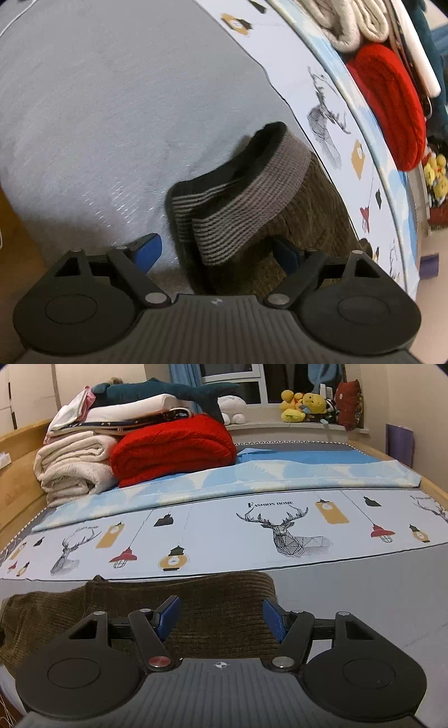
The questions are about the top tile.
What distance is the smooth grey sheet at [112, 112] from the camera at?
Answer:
16.0 centimetres.
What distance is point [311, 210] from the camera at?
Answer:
19.3 centimetres.
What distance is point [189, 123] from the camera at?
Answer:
19.9 centimetres.
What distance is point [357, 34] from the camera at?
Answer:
47.5 centimetres.
